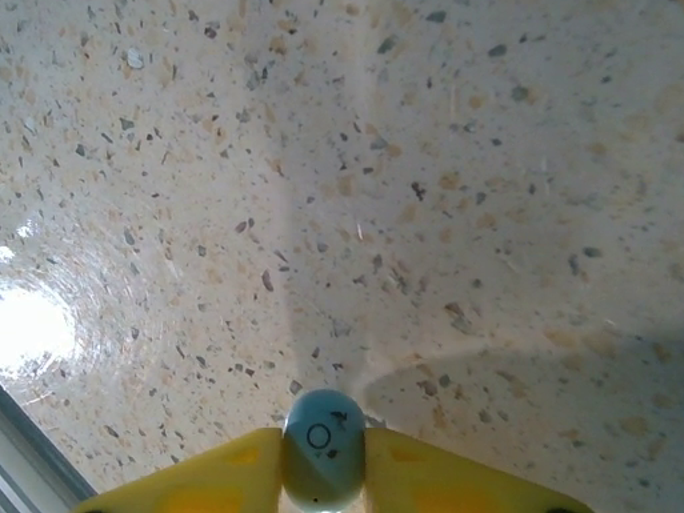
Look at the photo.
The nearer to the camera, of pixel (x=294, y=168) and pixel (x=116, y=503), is pixel (x=116, y=503).
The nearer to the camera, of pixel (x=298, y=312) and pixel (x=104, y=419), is pixel (x=298, y=312).
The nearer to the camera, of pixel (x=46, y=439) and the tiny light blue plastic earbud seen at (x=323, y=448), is the tiny light blue plastic earbud seen at (x=323, y=448).
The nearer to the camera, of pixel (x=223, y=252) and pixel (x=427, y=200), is pixel (x=427, y=200).
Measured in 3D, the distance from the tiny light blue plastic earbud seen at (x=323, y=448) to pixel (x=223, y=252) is 4.3 cm.
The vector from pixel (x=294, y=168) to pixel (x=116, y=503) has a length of 5.8 cm.
